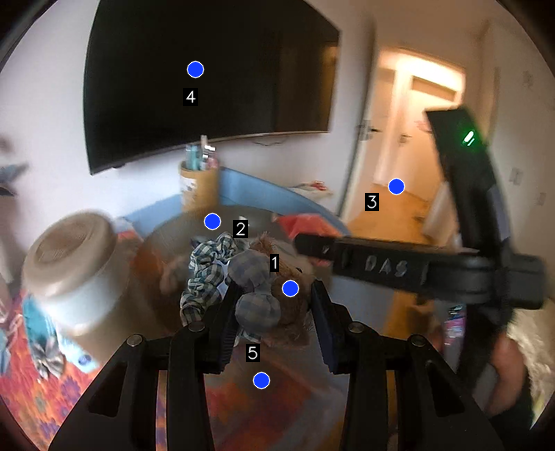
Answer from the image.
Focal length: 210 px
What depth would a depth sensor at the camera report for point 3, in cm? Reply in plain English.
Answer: The distance between the lens and point 3 is 313.9 centimeters.
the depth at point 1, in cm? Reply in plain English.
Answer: Looking through the camera, point 1 is about 10.6 centimeters away.
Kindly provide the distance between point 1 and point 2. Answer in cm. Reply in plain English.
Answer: Measured point to point, point 1 and point 2 are 29.3 centimeters apart.
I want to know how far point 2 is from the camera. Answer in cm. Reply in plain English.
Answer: The depth of point 2 is 36.9 centimeters.
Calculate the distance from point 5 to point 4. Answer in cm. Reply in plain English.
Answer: Going straight from point 5 to point 4 covers 54.6 centimeters.
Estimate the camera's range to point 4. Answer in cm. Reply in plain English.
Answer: From the lens, point 4 is about 32.7 centimeters away.
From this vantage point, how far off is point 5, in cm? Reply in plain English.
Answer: In this image, the depth of point 5 is roughly 19.9 centimeters.
